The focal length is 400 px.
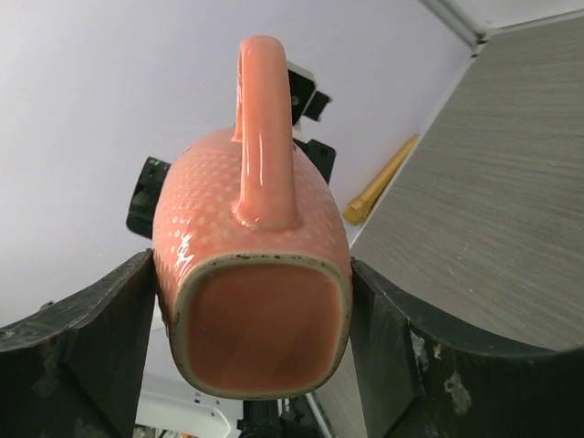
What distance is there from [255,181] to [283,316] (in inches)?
1.50

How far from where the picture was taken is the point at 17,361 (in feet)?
0.189

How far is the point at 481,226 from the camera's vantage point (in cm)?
56.1

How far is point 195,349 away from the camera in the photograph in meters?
0.109

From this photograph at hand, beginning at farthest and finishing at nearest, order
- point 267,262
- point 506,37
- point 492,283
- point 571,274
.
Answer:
point 506,37 > point 492,283 > point 571,274 > point 267,262

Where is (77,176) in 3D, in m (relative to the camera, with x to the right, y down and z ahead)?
(-0.394, -0.078, 0.690)

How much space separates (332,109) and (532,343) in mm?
532

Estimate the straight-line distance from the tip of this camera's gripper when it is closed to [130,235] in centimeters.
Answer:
67.3

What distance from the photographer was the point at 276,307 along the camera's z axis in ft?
0.354

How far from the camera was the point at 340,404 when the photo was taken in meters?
0.612

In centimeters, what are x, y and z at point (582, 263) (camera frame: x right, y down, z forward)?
(30.0, 4.6, 43.1)

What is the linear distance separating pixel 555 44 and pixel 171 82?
61.2 centimetres

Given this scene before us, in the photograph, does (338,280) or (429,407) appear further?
(338,280)

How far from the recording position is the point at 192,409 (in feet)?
1.646

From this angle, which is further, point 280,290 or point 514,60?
point 514,60

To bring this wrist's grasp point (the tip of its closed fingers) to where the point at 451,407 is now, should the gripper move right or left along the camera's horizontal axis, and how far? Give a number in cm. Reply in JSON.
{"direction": "right", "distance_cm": 4.3}

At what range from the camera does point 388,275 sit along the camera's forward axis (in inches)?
26.39

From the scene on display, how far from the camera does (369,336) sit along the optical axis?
0.119 meters

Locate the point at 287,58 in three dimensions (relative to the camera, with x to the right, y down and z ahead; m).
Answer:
(-0.009, -0.300, 0.740)

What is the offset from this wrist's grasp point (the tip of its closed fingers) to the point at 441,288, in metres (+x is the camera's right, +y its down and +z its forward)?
(0.221, 0.080, 0.415)

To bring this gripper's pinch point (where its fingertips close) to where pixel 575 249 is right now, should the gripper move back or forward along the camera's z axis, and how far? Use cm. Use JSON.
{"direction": "forward", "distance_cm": 29.6}

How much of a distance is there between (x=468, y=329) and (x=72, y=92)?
742 mm

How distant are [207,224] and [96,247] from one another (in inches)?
28.58

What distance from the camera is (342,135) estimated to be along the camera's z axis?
817 mm

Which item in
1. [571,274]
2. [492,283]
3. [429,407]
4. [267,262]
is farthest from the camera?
[492,283]

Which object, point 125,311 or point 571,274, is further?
point 571,274

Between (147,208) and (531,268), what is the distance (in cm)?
42.9
